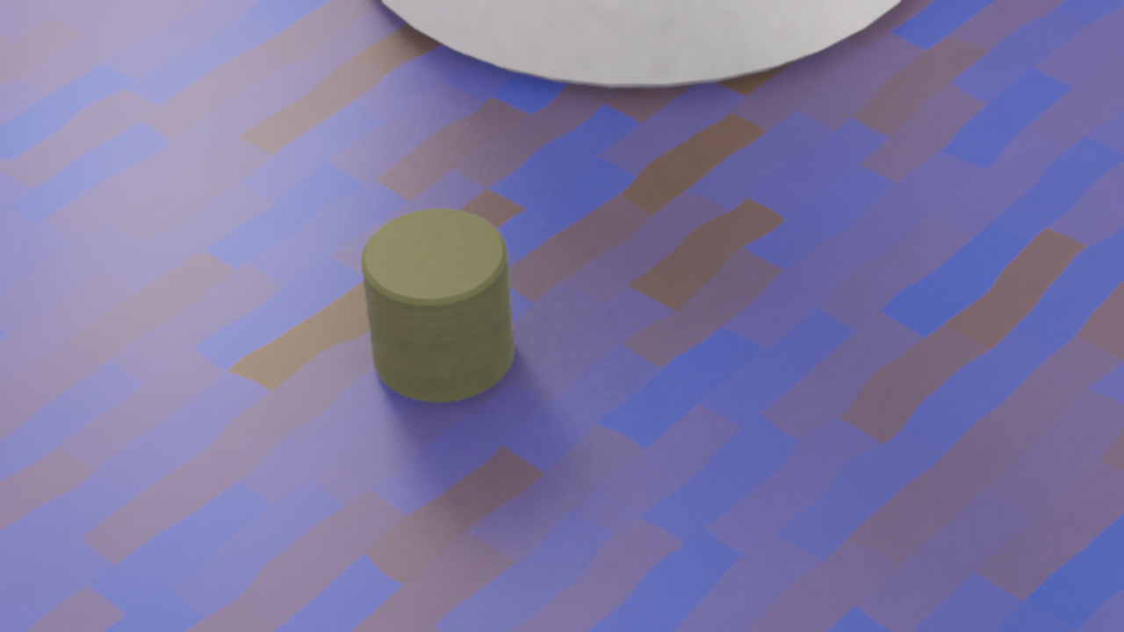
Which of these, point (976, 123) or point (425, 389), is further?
point (976, 123)

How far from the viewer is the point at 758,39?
1.865ft

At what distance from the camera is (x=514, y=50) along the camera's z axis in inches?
22.59

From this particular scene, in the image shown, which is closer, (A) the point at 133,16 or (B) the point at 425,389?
(B) the point at 425,389

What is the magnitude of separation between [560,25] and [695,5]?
30mm

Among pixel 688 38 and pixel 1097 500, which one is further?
pixel 688 38

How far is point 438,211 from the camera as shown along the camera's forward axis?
1.663 ft

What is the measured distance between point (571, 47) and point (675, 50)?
0.023 meters

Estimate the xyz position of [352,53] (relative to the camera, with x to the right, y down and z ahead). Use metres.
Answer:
(-0.047, -0.059, 0.591)

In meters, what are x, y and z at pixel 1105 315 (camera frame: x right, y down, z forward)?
(0.108, 0.000, 0.517)

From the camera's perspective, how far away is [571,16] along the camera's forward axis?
562 millimetres

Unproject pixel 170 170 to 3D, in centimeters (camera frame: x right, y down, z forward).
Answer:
(-8.4, -3.1, 56.3)

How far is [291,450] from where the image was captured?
1.636 ft

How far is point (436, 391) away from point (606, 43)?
0.333ft

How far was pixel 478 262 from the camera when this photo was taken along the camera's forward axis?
495 millimetres

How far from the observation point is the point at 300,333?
20.59 inches

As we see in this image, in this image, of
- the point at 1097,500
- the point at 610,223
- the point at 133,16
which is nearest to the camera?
the point at 1097,500

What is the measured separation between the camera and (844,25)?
57.9 cm

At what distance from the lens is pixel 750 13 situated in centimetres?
56.3

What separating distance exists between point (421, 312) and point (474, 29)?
10.7 cm

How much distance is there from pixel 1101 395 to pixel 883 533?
0.056 metres

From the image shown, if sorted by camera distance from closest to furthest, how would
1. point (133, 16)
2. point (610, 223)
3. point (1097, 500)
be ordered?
1. point (1097, 500)
2. point (610, 223)
3. point (133, 16)
